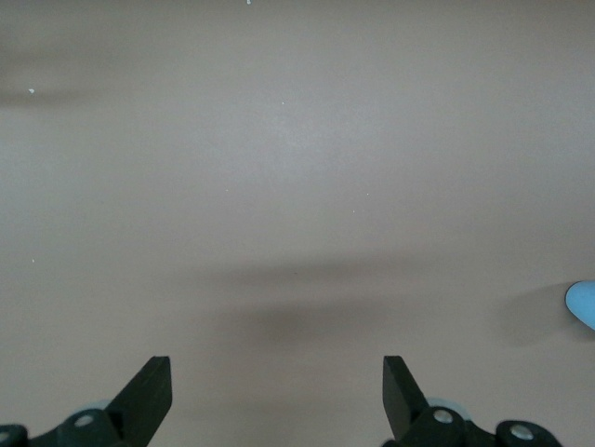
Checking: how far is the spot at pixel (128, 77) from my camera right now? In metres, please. 0.496m from the camera.
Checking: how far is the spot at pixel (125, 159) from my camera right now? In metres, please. 0.510m from the camera.
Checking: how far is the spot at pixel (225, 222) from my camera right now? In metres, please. 0.519m from the camera.
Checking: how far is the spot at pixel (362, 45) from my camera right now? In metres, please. 0.487m from the camera.
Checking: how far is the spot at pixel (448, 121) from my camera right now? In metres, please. 0.499m from the camera.
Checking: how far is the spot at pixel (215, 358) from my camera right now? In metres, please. 0.545m from the camera.
